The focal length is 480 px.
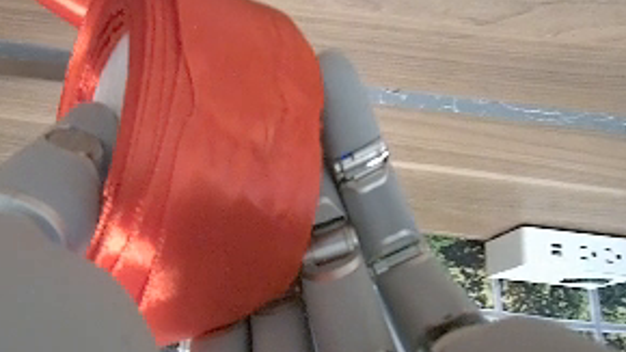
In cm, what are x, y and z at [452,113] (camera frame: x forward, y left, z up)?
(41.0, -10.0, 3.9)

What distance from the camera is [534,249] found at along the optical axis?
2.018ft

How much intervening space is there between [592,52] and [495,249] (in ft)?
1.159

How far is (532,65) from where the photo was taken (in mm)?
362

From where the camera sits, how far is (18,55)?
33.1 centimetres

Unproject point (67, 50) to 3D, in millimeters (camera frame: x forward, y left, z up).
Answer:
(329, 173, 81)

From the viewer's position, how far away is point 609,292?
2.308 ft

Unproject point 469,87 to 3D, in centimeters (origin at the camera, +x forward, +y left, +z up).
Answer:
(38.2, -10.4, 5.2)

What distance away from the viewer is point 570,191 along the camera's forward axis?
53.9 cm

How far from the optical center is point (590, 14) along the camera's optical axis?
1.063 ft

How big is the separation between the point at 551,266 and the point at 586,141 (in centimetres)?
21.1

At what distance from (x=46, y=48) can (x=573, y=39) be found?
0.336 meters

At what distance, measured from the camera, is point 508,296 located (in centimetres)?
67.4

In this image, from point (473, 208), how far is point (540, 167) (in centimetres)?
10.4

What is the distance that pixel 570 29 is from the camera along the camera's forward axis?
333 millimetres

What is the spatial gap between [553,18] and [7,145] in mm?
458

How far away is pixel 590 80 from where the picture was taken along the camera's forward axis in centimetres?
37.9
